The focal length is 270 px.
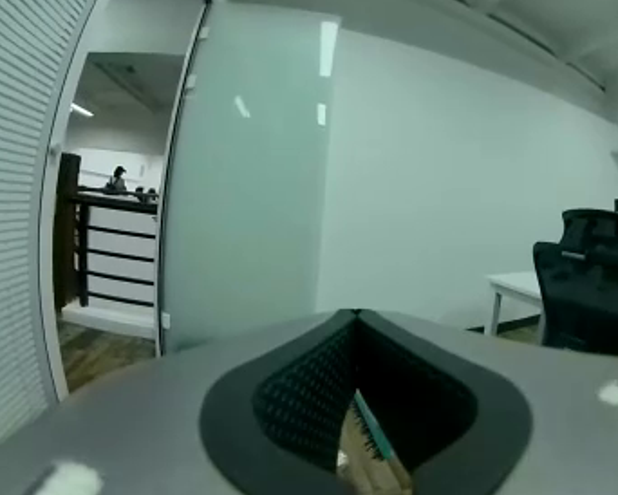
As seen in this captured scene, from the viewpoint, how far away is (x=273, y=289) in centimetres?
155.6

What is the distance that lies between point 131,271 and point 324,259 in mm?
1502

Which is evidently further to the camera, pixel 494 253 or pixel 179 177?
pixel 494 253

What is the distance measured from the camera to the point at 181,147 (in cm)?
142.3

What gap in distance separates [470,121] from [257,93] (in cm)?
172.6

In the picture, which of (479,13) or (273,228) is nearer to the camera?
(273,228)

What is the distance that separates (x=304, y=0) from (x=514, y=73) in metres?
2.173

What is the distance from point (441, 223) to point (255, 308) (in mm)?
1445

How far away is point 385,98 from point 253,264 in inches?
58.18

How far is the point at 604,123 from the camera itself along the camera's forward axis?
1987 mm

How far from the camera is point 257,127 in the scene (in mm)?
1420

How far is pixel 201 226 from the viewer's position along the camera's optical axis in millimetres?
1496

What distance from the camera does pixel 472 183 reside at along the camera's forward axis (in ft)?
6.244

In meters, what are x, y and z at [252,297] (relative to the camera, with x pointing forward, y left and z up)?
(1.557, 0.316, -0.279)

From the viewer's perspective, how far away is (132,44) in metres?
1.632

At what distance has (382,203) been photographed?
1.849 metres

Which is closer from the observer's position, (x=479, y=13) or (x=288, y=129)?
(x=288, y=129)

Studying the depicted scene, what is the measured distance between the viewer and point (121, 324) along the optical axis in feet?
6.362

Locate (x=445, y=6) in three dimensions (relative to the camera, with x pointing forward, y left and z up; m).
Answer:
(1.701, -1.260, 2.260)

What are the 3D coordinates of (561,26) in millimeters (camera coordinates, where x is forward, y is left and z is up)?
(1540, -2783, 2319)

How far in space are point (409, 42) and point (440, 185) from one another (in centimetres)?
126.5
